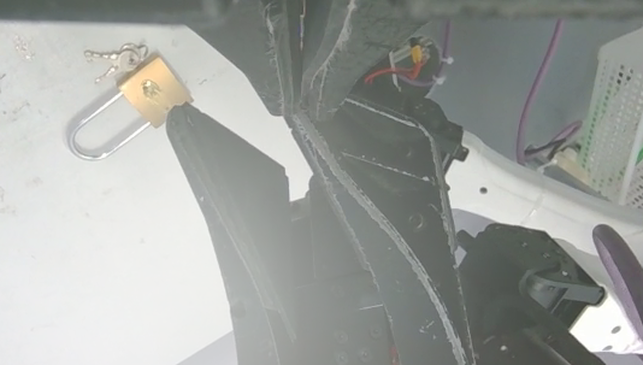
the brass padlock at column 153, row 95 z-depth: 46 centimeters
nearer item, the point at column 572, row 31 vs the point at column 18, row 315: The point at column 18, row 315
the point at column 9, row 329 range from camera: 54 centimeters
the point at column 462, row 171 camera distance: 48 centimeters
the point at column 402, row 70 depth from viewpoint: 58 centimeters
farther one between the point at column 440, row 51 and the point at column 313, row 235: The point at column 440, row 51
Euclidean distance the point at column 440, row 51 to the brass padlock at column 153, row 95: 34 centimeters
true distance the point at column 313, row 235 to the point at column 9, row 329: 48 centimeters
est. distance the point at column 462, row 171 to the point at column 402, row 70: 15 centimeters
